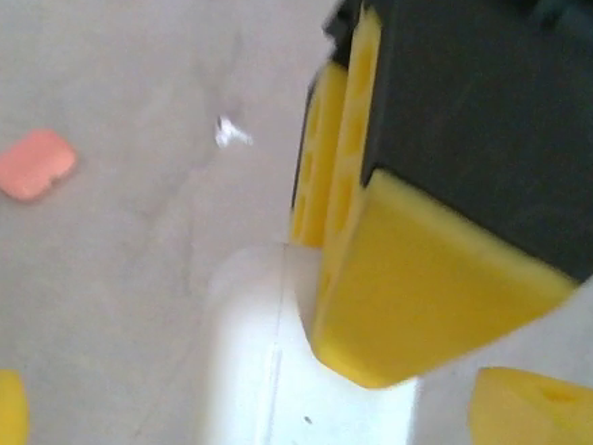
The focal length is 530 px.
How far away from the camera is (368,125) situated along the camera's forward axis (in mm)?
80

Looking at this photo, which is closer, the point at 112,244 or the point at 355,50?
the point at 355,50

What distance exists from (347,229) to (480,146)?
22 mm

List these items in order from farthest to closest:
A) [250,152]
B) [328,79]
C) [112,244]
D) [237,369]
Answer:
[250,152]
[112,244]
[328,79]
[237,369]

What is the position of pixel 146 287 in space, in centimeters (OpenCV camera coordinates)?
(-10.3, 4.4, 35.7)

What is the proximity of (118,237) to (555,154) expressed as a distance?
1.114 ft

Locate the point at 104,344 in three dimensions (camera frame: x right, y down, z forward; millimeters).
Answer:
(-122, 77, 329)

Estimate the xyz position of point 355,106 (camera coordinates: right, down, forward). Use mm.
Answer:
(10, -20, 93)

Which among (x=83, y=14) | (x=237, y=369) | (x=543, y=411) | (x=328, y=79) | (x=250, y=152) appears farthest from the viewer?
(x=83, y=14)

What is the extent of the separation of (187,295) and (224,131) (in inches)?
6.02

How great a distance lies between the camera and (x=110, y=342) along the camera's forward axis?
331 mm

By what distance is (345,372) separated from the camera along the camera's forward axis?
0.316 feet

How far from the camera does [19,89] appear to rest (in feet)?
1.416

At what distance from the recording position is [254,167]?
43.7 cm

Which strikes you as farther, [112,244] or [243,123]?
[243,123]

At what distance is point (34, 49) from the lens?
1.514 feet

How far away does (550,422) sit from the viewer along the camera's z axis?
0.074 meters

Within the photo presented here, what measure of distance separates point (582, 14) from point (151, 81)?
43.4 centimetres

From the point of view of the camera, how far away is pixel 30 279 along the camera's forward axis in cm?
34.2

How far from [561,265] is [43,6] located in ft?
1.831

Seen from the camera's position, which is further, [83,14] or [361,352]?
[83,14]

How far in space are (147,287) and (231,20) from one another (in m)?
0.317

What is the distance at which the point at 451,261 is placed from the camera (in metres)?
0.078
